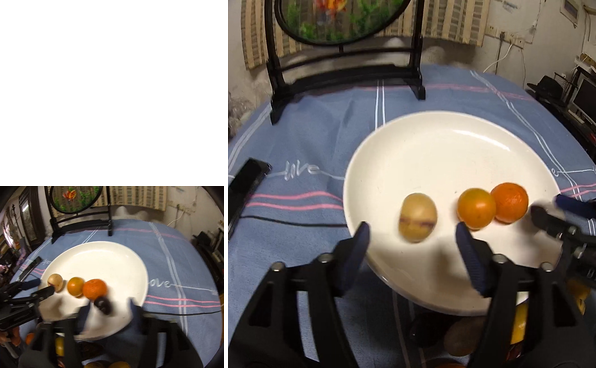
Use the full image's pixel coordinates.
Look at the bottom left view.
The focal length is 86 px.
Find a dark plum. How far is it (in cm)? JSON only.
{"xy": [103, 304], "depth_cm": 12.1}
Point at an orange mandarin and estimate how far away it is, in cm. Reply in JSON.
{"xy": [94, 289], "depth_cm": 13.7}
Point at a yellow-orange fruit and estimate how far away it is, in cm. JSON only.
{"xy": [75, 286], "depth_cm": 14.8}
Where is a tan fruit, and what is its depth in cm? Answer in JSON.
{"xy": [55, 282], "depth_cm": 15.5}
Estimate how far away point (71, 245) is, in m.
0.315
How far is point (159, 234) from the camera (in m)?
0.309
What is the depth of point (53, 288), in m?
0.133
